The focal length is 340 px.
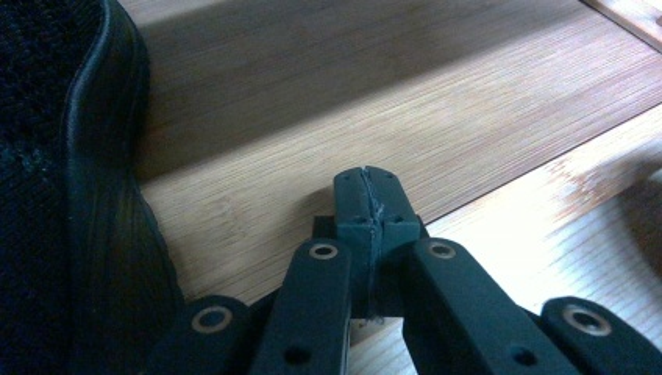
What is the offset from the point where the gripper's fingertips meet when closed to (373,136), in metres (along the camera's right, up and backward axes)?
(0.007, 0.022, -0.023)

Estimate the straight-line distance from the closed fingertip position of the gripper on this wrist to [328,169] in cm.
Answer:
2.1

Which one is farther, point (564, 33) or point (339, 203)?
point (564, 33)

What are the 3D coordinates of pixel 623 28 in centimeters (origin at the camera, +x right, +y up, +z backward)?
(14.0, 7.6, -16.1)

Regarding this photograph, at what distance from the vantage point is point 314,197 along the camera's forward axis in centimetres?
12.1

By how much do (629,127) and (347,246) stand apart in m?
0.135

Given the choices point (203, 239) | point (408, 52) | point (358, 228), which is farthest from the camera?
point (408, 52)

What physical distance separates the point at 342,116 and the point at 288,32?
61 millimetres

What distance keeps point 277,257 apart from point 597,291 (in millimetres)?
102

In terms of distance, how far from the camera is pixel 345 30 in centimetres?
16.6

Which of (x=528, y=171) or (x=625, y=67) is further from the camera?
(x=625, y=67)

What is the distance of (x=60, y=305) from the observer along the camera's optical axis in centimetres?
8.6

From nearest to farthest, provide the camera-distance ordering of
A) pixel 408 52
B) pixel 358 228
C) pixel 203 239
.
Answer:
1. pixel 358 228
2. pixel 203 239
3. pixel 408 52

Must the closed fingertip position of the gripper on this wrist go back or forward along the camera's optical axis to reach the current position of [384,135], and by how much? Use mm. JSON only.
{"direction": "forward", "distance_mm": 23}

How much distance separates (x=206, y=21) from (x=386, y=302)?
16.4cm

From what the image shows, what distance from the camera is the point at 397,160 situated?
0.128 m

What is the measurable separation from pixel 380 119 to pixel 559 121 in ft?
0.238

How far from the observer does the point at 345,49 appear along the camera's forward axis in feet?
0.523

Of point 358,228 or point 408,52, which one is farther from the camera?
point 408,52

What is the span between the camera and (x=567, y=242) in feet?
0.371

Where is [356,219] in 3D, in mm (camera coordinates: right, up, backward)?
(6, -7, -77)

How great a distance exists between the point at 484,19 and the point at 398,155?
0.316 ft

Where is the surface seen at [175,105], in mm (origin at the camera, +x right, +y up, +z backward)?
(-66, 35, -144)

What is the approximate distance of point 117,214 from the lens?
0.091 metres

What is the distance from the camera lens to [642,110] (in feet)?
0.453

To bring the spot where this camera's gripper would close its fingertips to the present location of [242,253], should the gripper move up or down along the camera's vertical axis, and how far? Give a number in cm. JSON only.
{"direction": "down", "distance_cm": 2.0}

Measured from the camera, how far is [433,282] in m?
0.062
